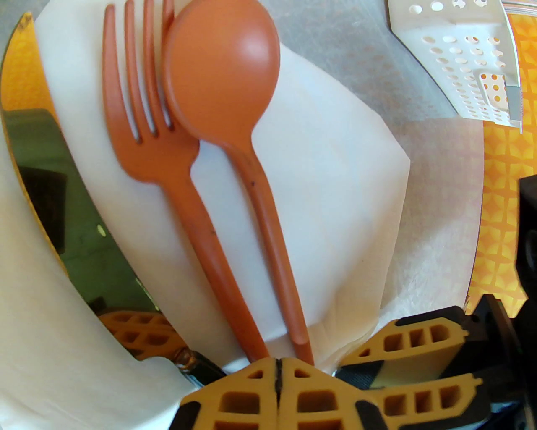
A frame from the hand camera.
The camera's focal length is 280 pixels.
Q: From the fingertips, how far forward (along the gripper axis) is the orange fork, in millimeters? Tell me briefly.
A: 6 millimetres or so.
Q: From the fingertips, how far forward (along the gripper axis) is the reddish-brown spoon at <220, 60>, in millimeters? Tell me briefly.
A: 14 millimetres or so.
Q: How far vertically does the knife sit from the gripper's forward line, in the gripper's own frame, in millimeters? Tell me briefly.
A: Around 58 millimetres up, I think.
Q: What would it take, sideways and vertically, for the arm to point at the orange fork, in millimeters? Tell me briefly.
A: 22 millimetres left and 68 millimetres up.
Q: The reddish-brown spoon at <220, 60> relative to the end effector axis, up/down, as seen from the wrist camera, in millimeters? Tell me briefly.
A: That's 92 millimetres up, gripper frame.
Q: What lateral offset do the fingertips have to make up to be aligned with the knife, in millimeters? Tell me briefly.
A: Just about 43 millimetres left.
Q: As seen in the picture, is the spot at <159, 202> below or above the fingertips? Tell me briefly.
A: In the picture, the spot at <159, 202> is above the fingertips.
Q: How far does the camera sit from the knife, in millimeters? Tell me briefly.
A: About 54 millimetres.
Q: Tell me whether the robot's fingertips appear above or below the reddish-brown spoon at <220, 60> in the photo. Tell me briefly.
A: The robot's fingertips appear below the reddish-brown spoon at <220, 60> in the photo.
